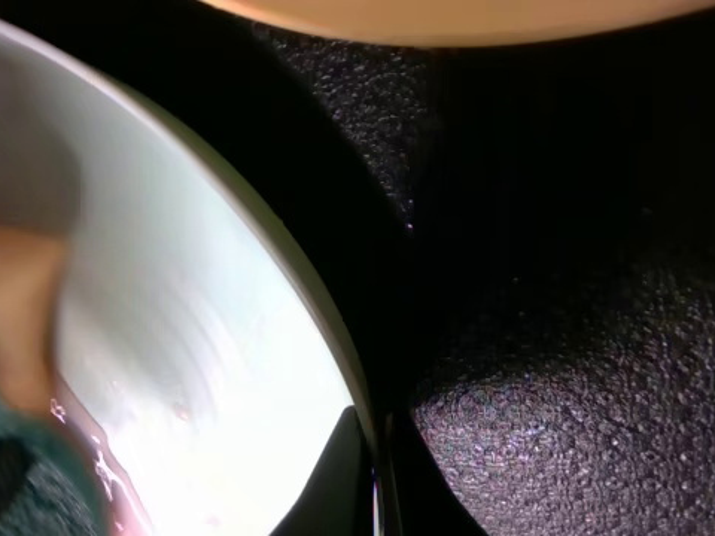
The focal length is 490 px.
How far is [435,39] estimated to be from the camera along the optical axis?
0.074 metres

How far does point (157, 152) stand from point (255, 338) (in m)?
0.044

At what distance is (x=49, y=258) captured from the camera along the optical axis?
124mm

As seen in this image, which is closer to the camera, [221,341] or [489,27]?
[489,27]

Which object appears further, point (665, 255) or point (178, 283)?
point (178, 283)

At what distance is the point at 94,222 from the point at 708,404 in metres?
0.131

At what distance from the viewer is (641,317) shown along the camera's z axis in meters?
0.081

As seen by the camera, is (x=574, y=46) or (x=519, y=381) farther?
(x=519, y=381)

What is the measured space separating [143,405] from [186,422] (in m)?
0.015

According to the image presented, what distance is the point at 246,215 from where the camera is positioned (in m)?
0.097

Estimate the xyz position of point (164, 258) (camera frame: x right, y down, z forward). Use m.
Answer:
(-0.044, -0.002, 0.109)

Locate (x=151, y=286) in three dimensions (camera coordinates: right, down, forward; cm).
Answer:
(-4.9, 0.4, 11.4)

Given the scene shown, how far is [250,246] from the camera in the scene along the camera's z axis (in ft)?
0.324

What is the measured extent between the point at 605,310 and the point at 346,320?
0.048 meters

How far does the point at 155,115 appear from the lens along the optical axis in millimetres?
96

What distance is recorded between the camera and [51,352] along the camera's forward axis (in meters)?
0.136

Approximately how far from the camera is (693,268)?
7.5 cm

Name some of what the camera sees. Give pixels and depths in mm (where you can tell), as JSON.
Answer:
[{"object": "yellow plate", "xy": [456, 15]}, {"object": "round tray", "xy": [210, 298], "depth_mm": 108}]
